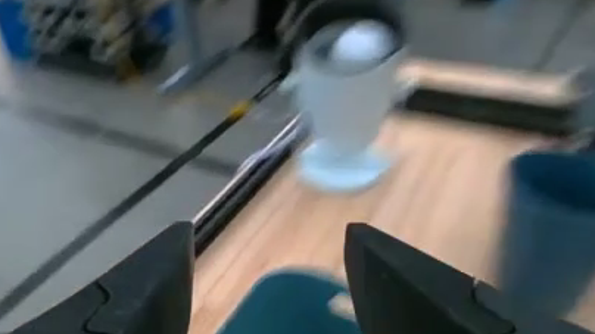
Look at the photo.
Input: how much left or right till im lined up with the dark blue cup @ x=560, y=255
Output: Right 21.9 cm.
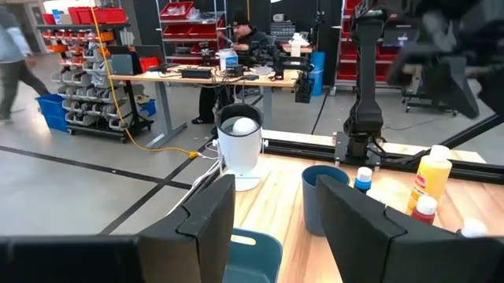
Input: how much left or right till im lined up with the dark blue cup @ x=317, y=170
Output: Right 11.2 cm.
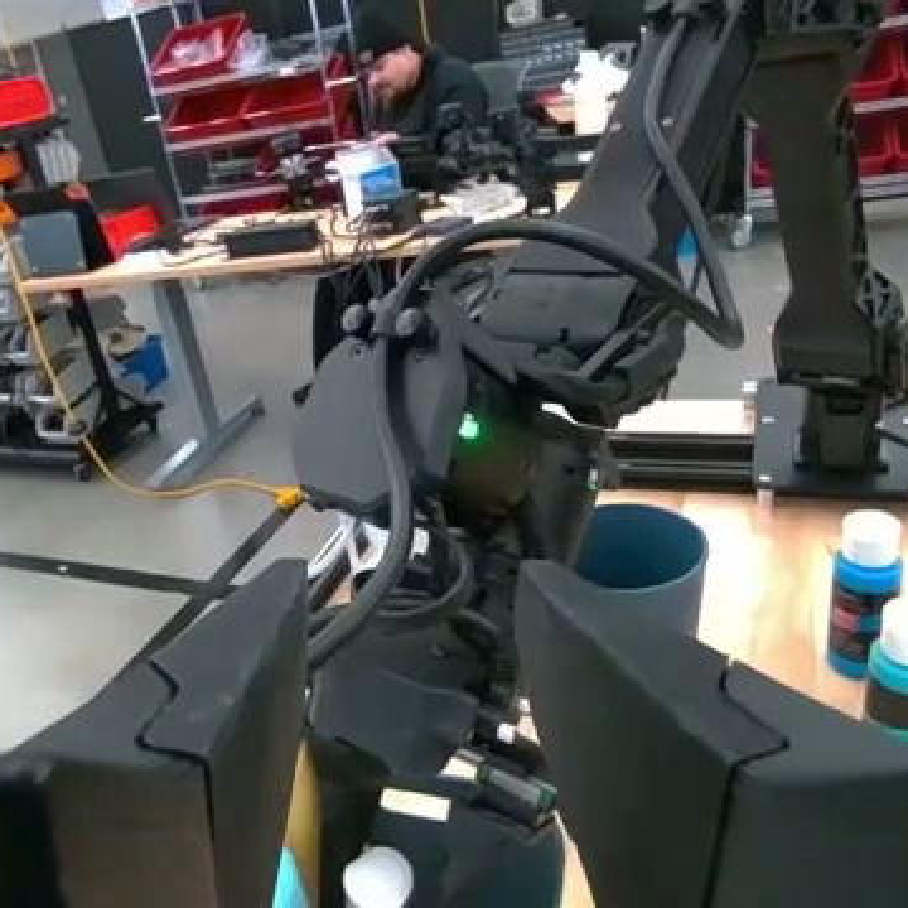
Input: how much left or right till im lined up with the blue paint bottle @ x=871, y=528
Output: Right 27.8 cm.
